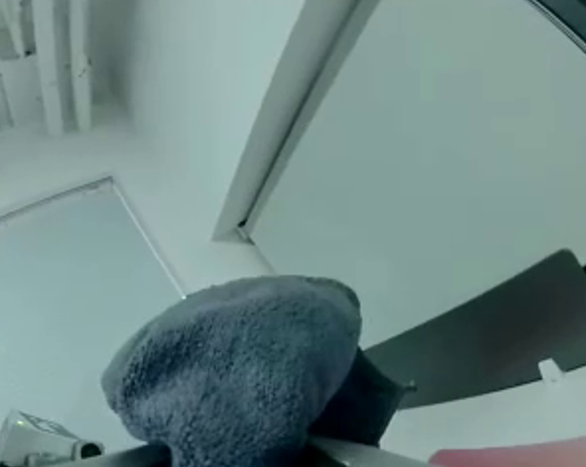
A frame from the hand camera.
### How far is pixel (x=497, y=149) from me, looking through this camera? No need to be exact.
Roughly 63 cm.

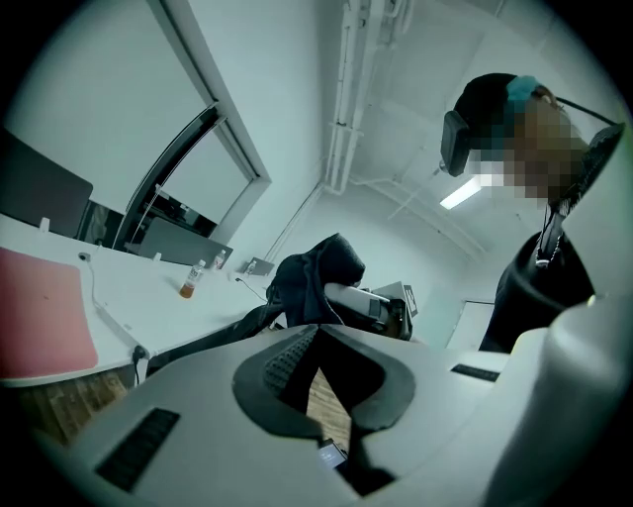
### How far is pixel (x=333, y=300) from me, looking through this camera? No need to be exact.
Roughly 15 cm.

